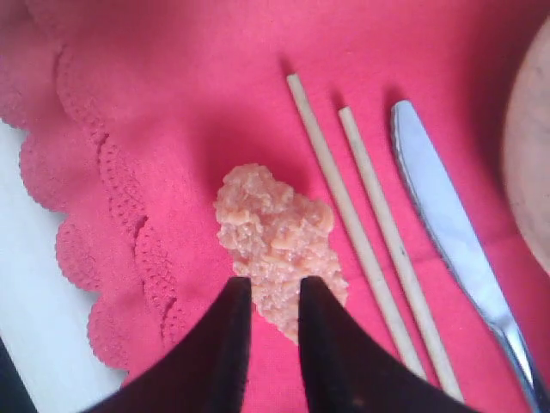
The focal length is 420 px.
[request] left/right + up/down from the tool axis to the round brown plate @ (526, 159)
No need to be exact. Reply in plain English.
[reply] Roughly 4 inches to the right and 1 inch up.
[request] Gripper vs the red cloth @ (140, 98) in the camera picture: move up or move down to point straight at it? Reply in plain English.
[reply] Move up in the image.
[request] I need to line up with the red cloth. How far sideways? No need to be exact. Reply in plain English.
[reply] Should be 2 inches to the left.
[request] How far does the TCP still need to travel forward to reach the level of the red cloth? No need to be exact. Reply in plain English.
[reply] Estimated 3 inches.
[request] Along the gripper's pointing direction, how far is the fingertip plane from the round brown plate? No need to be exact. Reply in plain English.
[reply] Roughly 2 inches.
